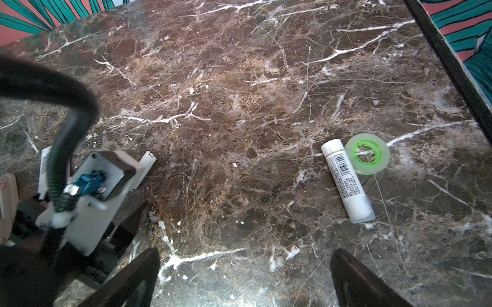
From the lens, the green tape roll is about nine inches away.
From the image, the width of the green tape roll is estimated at two inches.
